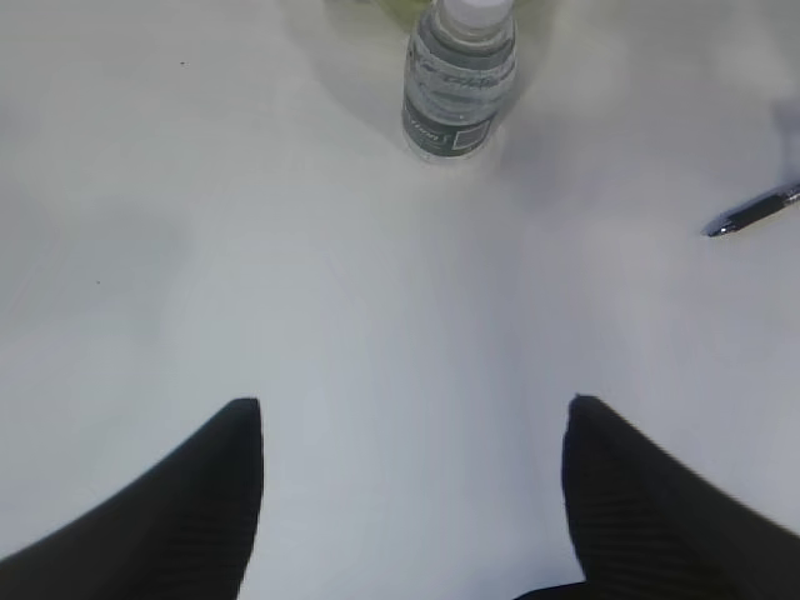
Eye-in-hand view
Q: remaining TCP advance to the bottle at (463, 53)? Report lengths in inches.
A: 8.3 in.
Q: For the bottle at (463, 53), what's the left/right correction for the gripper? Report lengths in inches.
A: 1.0 in right.
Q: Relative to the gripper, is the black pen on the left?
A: No.
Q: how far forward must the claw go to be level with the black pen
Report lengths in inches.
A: 12.5 in.
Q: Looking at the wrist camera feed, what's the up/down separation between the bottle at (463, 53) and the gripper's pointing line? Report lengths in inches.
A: 2.7 in up.
